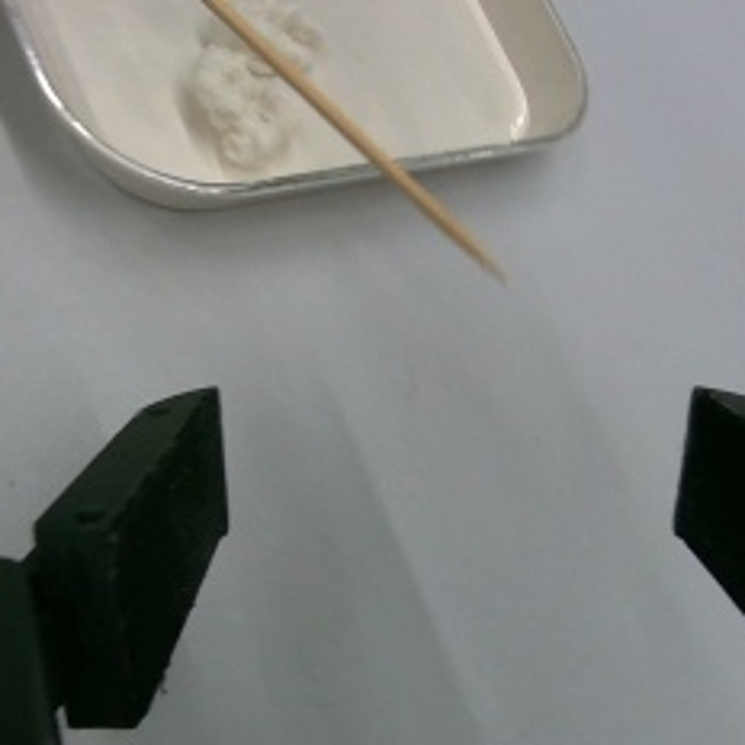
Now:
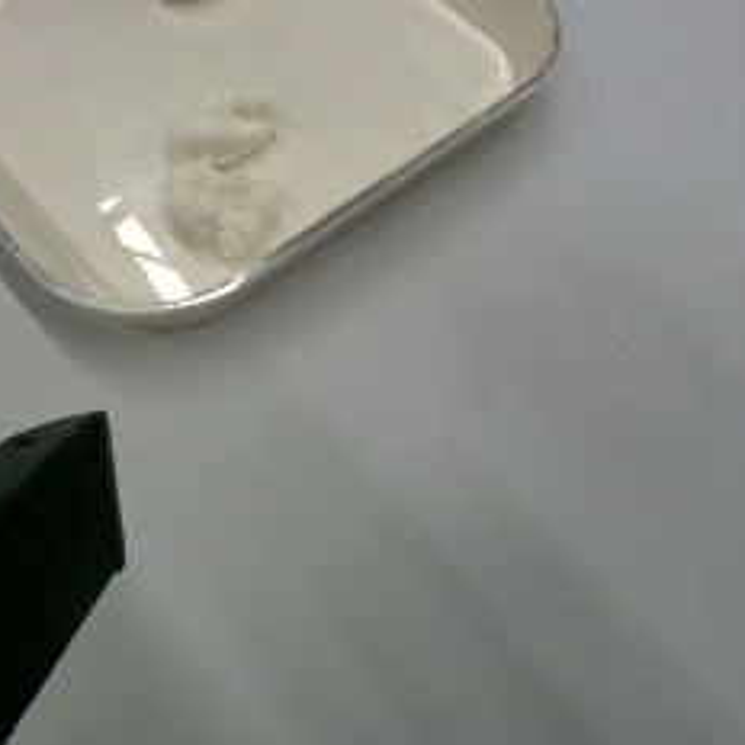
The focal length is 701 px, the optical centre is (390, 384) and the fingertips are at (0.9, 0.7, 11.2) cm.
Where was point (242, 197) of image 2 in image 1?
[269, 111]
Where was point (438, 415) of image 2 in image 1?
[367, 392]
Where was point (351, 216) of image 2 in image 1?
[361, 179]
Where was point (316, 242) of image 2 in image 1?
[320, 187]
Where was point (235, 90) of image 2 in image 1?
[294, 7]
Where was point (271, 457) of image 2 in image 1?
[203, 367]
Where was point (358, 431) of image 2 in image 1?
[292, 377]
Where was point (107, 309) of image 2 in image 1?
[103, 152]
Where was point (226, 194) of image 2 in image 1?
[254, 100]
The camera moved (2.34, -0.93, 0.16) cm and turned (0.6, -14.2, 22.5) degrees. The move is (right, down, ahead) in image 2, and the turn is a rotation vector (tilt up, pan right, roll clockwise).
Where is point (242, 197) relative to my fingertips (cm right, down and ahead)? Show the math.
Same point in image 1: (269, 111)
Lens distortion: small
Without the rotation = (269, 111) rotated by (-0.6, 14.2, -22.5) degrees = (349, 159)
Disparity in x = 349 - 242 = 107 px
Pixels from centre = 349 - 390 = -41 px
Depth = (focal length * move right - pixels from centre * move ahead) / disparity = (701 * 2.34 - (-41) * 0.16) / 107 = (1640.34 - (-6.56)) / 107 = 1646.9 / 107 = 15.4 cm
Right of the camera = (x - centre x) * depth / focal length = (242 - 390) * 15.4 / 701 = -3.3 cm
Down from the camera = (y - centre y) * depth / focal length = (197 - 384) * 15.4 / 701 = -4.1 cm
From the fingertips = (right, down, depth) - fingertips = (-3.3, -4.1, 15.4) - (0.9, 0.7, 11.2) = (-4.2, -4.8, 4.2) cm
Between the fingers? no
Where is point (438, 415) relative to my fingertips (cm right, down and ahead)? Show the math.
Same point in image 1: (367, 392)
Lens distortion: small
Without the rotation = (367, 392) rotated by (-0.6, 14.2, -22.5) degrees = (545, 373)
Disparity in x = 545 - 438 = 107 px
Pixels from centre = 545 - 390 = 155 px
Depth = (focal length * move right - pixels from centre * move ahead) / disparity = (701 * 2.34 - 155 * 0.16) / 107 = (1640.34 - 24.8) / 107 = 1615.54 / 107 = 15.1 cm
Right of the camera = (x - centre x) * depth / focal length = (438 - 390) * 15.1 / 701 = 1.0 cm
Down from the camera = (y - centre y) * depth / focal length = (415 - 384) * 15.1 / 701 = 0.7 cm
From the fingertips = (right, down, depth) - fingertips = (1.0, 0.7, 15.1) - (0.9, 0.7, 11.2) = (0.1, 0.0, 3.9) cm
Between the fingers? no
